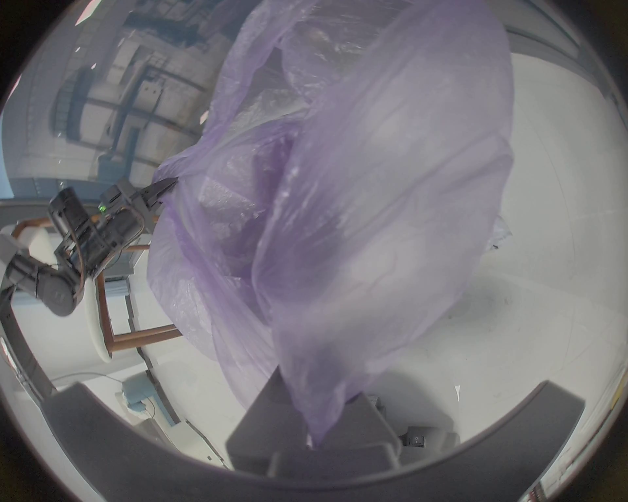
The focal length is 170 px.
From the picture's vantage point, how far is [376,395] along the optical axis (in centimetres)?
31.1
